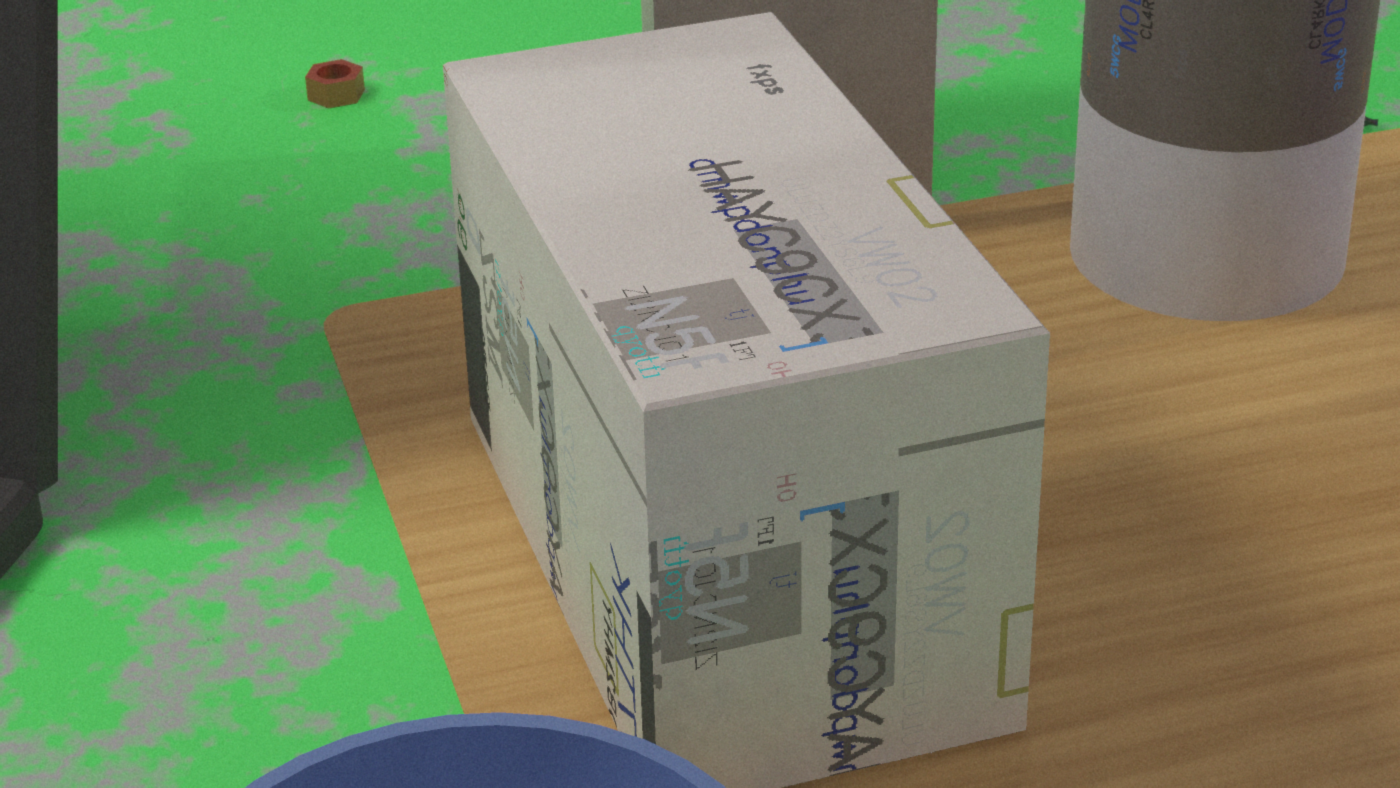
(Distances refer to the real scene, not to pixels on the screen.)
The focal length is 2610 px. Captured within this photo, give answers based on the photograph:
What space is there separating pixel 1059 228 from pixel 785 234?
177mm

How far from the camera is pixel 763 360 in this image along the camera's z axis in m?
0.39

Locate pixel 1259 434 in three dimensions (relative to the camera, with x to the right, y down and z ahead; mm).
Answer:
(110, 8, 515)

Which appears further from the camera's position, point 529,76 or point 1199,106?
point 1199,106

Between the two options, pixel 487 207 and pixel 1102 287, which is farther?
pixel 1102 287

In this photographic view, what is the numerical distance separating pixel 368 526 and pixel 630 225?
10.1 centimetres

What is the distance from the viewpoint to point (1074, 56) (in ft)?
2.18

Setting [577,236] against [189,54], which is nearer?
[577,236]

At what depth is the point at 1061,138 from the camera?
626mm

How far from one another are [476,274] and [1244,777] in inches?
6.60

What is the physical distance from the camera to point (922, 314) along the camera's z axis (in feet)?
1.32

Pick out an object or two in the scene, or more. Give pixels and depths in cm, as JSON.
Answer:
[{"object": "nut", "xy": [335, 83], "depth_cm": 64.5}]

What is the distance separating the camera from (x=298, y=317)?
0.56 m

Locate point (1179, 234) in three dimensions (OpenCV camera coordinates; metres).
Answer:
(0.100, -0.033, 0.544)

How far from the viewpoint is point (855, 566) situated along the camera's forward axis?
0.41 m

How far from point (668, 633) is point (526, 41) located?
1.005 ft

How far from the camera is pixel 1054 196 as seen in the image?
601 millimetres

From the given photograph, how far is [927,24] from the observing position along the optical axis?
1.835 ft
